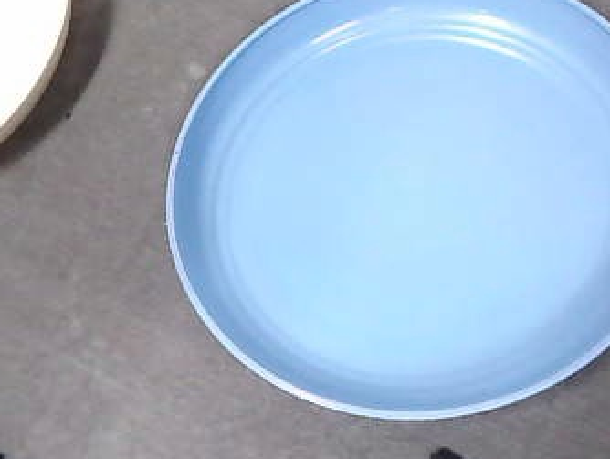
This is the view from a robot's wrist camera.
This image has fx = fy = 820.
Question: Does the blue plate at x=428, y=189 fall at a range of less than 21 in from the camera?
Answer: Yes

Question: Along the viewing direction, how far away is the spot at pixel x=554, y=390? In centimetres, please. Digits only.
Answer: 31.8

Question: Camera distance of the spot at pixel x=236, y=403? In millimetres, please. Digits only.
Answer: 336

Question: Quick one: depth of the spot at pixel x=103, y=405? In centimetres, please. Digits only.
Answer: 34.5

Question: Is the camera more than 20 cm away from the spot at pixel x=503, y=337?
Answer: Yes

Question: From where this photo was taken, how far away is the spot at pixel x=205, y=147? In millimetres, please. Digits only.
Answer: 368

